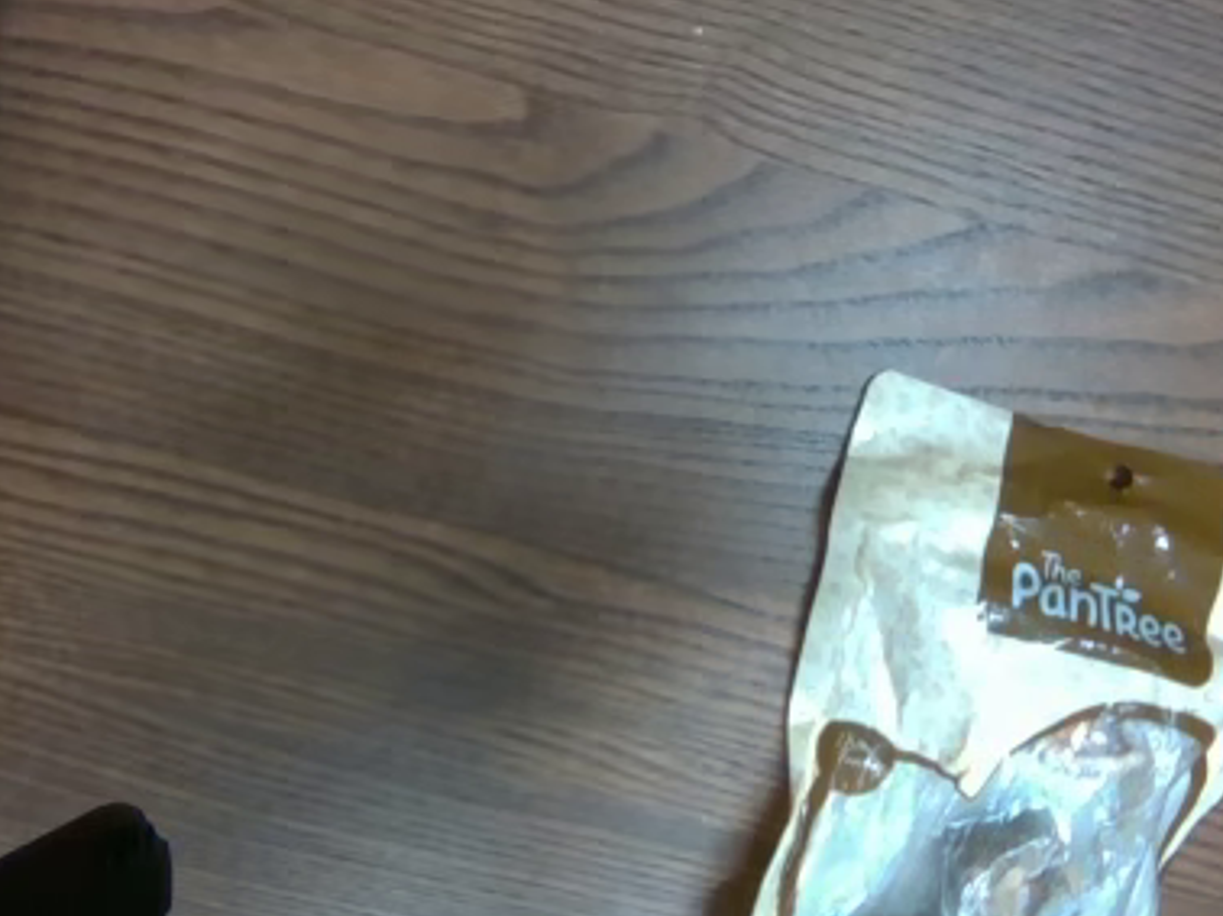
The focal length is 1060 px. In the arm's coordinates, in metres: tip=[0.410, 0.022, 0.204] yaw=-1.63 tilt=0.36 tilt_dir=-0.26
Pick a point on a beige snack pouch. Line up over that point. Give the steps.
Beige snack pouch: at (1079, 603)
Spot straight below the gripper: (647, 537)
Offset right in the image ≈ 0.118 m
Offset up in the image ≈ -0.015 m
Image right, in the arm's axes = (cos(yaw), sin(yaw)) = (cos(-1.63), sin(-1.63)) = (-0.059, -0.998)
Image up, in the arm's axes = (-sin(yaw), cos(yaw)) = (0.998, -0.059)
Move = offset right × image right + offset up × image up = 0.118 × (-0.059, -0.998) + (-0.015) × (0.998, -0.059) = (-0.022, -0.117) m
Target = tip + move = (0.410, 0.022) + (-0.022, -0.117) = (0.388, -0.095) m
Length of the move = √((-0.022)² + (-0.117)²) = 0.119 m
Already lined up (within 0.02 m)? 0.119 ≥ 0.02, so no
